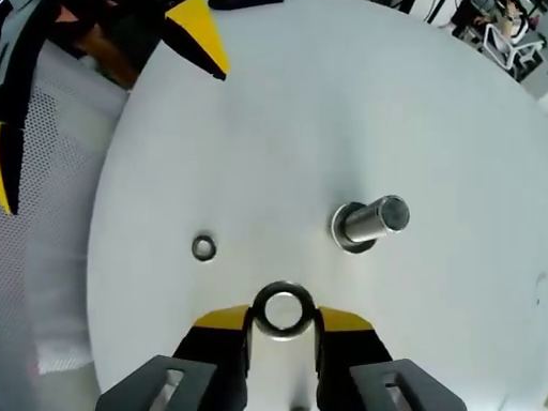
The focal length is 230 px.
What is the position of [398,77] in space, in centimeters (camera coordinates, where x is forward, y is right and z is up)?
(18.8, 13.3, 13.7)

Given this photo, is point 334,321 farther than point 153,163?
No

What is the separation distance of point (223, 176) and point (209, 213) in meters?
0.03

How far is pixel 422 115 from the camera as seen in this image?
178 millimetres

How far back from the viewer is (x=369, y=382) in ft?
0.15

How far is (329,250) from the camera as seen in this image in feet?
0.49

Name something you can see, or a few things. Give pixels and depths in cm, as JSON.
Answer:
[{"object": "large washer", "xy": [284, 309], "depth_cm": 14.0}, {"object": "large bolt", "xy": [367, 222], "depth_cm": 10.1}, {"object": "small washer", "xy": [203, 247], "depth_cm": 15.0}]

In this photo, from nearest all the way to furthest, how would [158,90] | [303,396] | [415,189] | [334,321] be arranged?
[334,321] → [303,396] → [415,189] → [158,90]

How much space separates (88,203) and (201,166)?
128 millimetres

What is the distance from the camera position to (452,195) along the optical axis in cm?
16.0

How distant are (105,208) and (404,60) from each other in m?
0.35

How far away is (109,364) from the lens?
124mm

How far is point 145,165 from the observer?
16.4cm

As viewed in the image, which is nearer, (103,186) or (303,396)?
(303,396)

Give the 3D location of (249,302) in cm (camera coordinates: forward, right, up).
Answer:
(14.2, -1.6, -6.5)

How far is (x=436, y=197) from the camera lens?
159 mm

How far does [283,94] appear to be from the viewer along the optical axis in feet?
0.58

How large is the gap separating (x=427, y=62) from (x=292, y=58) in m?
0.18
